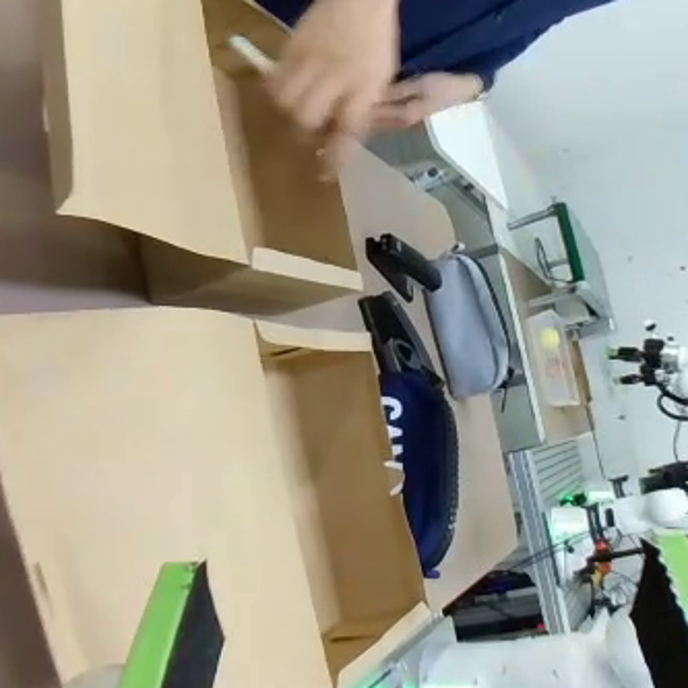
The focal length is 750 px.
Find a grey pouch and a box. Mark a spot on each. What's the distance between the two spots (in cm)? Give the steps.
Grey pouch: pixel (465, 313), depth: about 112.6 cm
Box: pixel (164, 434), depth: about 36.2 cm
Offset in the image plane: about 25.8 cm
Depth offset = 112.6 - 36.2 = 76.4 cm
Distance = sqrt(offset in the image plane^2 + depth offset^2) = sqrt(25.8^2 + 76.4^2) = 80.6 cm
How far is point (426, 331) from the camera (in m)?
1.03
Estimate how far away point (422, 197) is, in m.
1.17
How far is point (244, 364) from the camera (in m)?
0.44
